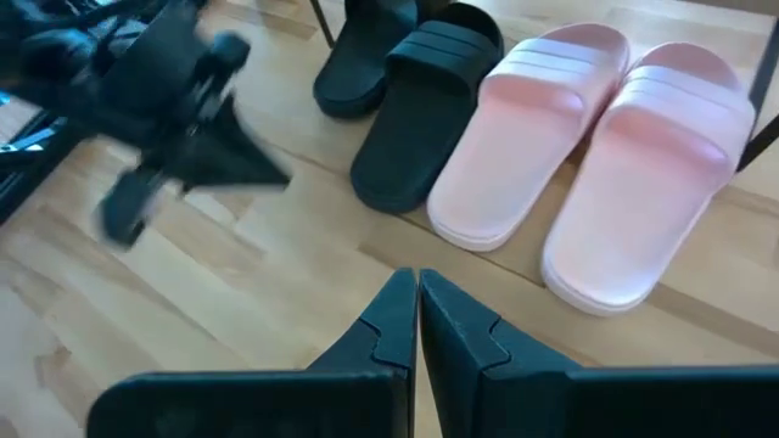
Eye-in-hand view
Prompt: is a 17 cm opening between the fingers too small for the pink slide at (548, 90)? True or false?
Response: False.

Prompt: Horizontal centring check: should the pink slide at (548, 90) move left or right, with the camera held still?
Response: Left.

Prompt: In camera terms, the target is the black slide at (447, 55): what left/right, up/down and forward/back move should the pink slide at (548, 90) make to get there?
Response: 7.9 cm to the left, 4.7 cm up and 4.1 cm forward.

